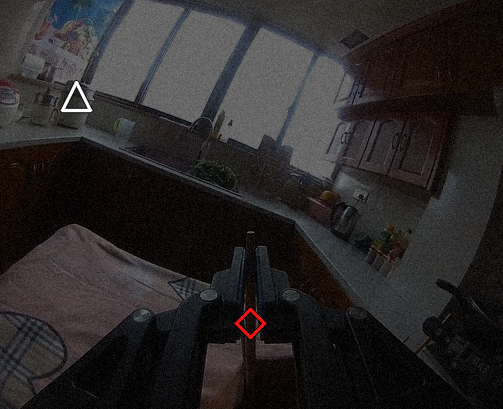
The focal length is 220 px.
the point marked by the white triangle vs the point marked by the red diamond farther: The point marked by the white triangle.
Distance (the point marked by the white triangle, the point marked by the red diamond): 158 cm.
